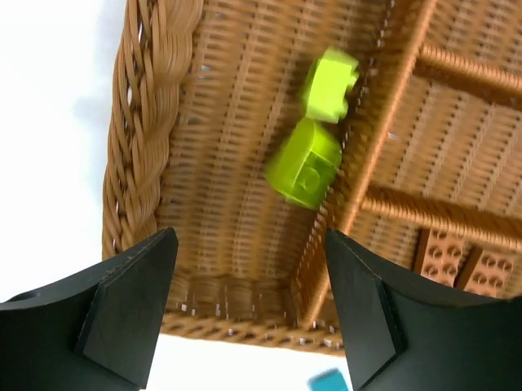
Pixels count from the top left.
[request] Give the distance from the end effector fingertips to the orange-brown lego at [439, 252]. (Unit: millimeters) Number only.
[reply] 175
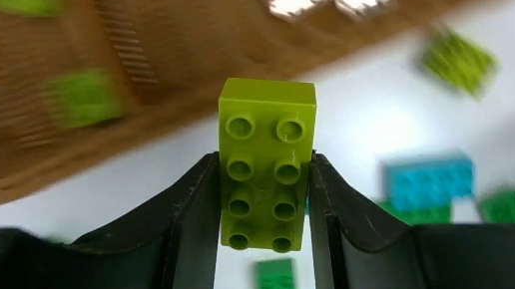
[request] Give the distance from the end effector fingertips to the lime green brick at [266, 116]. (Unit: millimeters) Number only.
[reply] 30
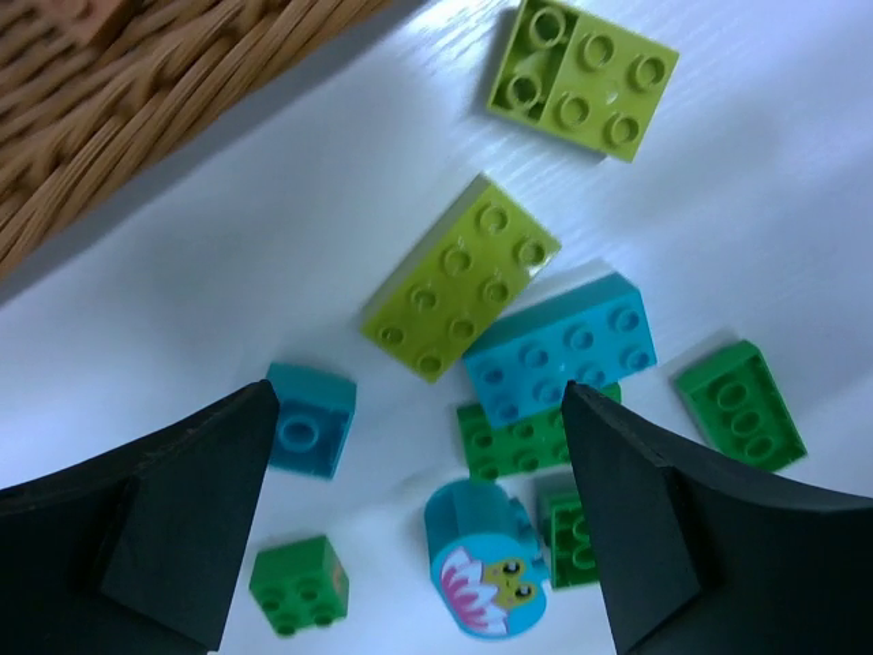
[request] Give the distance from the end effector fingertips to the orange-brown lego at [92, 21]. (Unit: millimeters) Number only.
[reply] 124
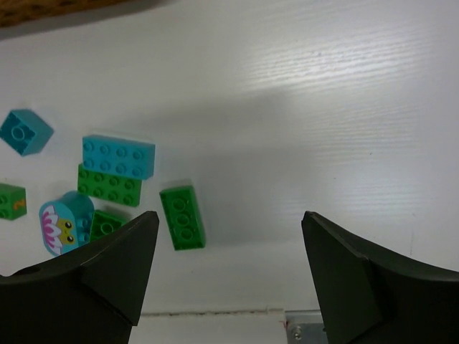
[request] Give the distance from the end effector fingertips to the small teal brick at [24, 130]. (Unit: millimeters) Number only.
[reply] 231
